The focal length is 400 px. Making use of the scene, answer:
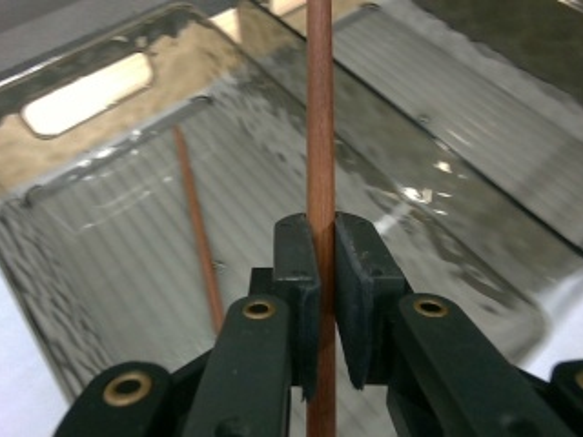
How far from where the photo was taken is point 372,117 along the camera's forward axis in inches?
8.54

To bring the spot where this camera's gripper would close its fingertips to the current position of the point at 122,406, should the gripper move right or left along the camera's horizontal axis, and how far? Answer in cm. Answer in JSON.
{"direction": "left", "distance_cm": 3.1}

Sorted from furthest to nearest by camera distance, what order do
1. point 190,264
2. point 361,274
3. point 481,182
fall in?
point 190,264 → point 481,182 → point 361,274

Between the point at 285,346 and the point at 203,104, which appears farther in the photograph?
the point at 203,104

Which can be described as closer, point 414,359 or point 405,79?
point 414,359

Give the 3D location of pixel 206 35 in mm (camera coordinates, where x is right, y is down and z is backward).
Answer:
(-53, -115, -248)

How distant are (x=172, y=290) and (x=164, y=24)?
0.164 metres

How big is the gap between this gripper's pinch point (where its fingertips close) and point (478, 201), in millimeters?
113

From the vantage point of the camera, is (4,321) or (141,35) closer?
(4,321)

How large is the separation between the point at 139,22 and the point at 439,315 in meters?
0.244

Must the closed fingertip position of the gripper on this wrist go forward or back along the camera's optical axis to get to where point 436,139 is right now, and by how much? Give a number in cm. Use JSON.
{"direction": "forward", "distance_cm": 7.7}

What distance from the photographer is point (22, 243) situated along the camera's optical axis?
0.201 meters

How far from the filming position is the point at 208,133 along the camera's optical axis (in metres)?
0.287

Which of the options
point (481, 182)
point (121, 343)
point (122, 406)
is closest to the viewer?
point (122, 406)

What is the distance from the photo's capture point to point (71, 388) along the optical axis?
0.140 metres

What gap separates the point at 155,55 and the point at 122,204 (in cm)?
10.0

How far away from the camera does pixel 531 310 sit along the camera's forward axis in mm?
228

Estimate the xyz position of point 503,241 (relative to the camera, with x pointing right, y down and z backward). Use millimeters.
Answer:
(104, 11, -193)

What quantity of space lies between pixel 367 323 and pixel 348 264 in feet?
0.044

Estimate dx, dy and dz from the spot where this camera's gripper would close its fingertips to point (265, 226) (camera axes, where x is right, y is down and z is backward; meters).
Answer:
(-0.025, -0.002, -0.137)

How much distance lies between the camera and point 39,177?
0.864 ft

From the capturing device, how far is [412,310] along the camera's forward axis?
6.8 cm

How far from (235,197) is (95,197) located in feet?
0.306

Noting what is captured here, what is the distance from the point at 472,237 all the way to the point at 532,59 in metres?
0.163

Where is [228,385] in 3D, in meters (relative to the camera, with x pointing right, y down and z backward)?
(-0.008, 0.022, -0.053)

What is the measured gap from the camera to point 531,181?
269mm

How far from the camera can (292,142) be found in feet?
0.774
